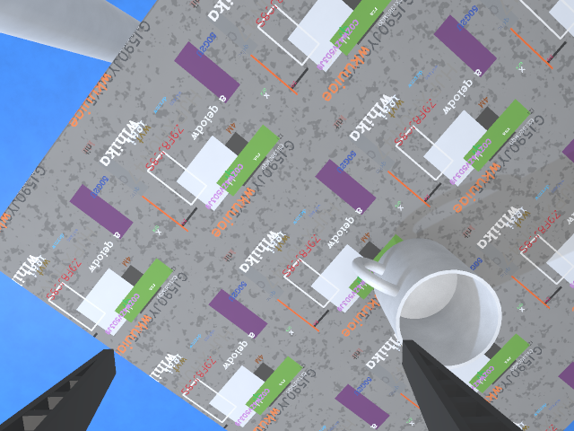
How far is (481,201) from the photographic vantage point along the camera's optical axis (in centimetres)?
49.1

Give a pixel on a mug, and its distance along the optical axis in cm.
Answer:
[437,304], 50.8 cm

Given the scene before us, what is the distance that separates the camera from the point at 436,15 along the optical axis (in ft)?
1.489

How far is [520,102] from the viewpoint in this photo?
47.1cm

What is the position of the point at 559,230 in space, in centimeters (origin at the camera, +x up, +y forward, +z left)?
(-1.5, 49.8, -27.1)

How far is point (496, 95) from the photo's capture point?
47.0 centimetres

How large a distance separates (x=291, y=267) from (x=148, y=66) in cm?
23.3

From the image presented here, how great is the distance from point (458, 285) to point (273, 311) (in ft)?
0.613

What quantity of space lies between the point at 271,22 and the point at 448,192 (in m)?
0.232

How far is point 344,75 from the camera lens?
46.4 cm

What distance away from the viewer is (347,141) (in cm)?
47.6

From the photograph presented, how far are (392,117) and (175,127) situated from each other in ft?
0.671

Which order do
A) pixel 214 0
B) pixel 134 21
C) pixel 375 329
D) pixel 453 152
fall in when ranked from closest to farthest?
pixel 214 0, pixel 453 152, pixel 375 329, pixel 134 21

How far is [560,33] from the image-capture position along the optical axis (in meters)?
0.459

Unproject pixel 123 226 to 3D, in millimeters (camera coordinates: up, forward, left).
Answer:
(-11, 490, 160)

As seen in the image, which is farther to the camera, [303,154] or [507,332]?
[507,332]

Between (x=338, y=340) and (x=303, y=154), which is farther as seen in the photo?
(x=338, y=340)

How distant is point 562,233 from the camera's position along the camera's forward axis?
49.9cm
